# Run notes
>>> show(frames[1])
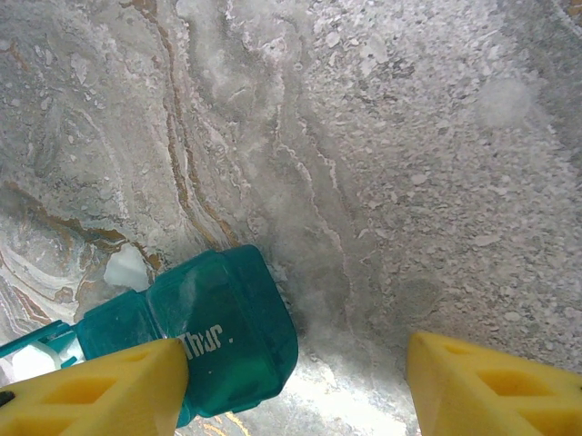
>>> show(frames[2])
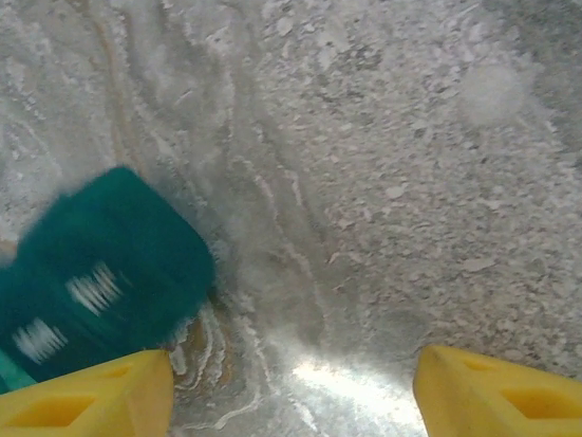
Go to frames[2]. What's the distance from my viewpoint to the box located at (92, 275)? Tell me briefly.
Estimated at 9.7 cm.
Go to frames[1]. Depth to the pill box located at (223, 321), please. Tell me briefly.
Roughly 8.8 cm from the viewpoint.
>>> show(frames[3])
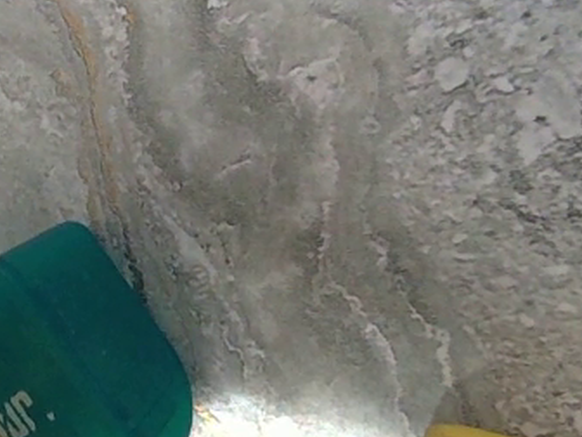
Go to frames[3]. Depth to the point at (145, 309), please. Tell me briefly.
Around 10.4 cm.
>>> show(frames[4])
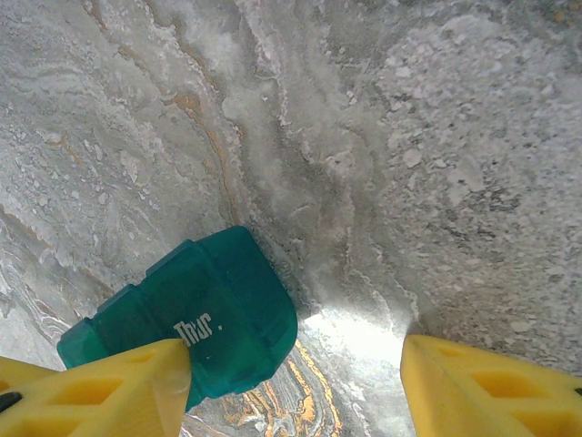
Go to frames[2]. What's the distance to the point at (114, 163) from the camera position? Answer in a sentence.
I'd estimate 12.0 cm.
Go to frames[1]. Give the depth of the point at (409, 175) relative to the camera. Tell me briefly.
9.5 cm from the camera.
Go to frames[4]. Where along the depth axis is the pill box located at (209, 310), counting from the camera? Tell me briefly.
Maybe 8.9 cm.
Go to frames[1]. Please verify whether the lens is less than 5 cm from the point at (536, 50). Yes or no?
No.
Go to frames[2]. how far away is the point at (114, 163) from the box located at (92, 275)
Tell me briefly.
approx 3.8 cm
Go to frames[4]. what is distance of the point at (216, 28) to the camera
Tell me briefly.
Around 9.6 cm.
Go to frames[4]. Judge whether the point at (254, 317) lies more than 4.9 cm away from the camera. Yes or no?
Yes.
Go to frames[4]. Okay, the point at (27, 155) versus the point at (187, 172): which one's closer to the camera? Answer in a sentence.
The point at (187, 172) is in front.
